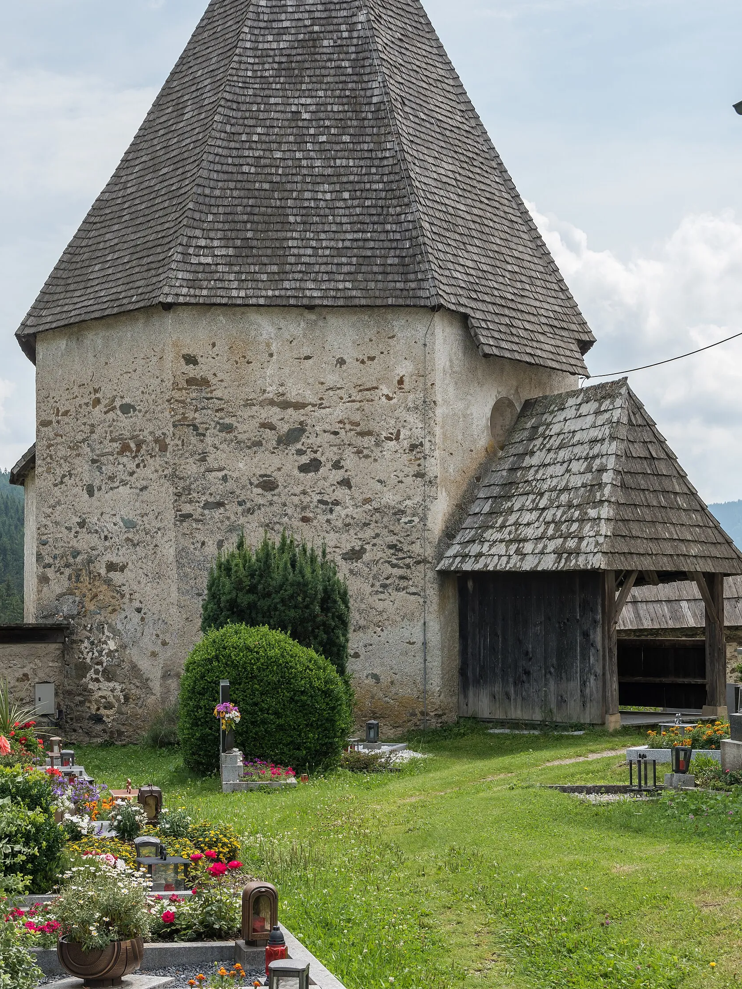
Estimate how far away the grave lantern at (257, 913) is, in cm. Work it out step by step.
Edges: (260, 881), (258, 946)
Physical span ≈ 37.5 cm
Span in the image = √((260 - 258)² + (946 - 881)²) = 65 px
Focal length ≈ 1350 px
Depth = focal length · physical span / span in the image = 1350 · 37.5 / 65 = 778.8 cm
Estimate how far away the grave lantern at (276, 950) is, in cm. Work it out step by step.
Edges: (276, 925), (268, 975)
Physical span ≈ 27.5 cm
Span in the image = √((276 - 268)² + (975 - 925)²) = 51 px
Depth = focal length · physical span / span in the image = 1350 · 27.5 / 51 = 727.9 cm
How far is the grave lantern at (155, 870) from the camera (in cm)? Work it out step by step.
Edges: (136, 861), (190, 861)
Physical span ≈ 37.0 cm
Span in the image = 190 - 136 = 54 px
Depth = focal length · physical span / span in the image = 1350 · 37.0 / 54 = 925.0 cm
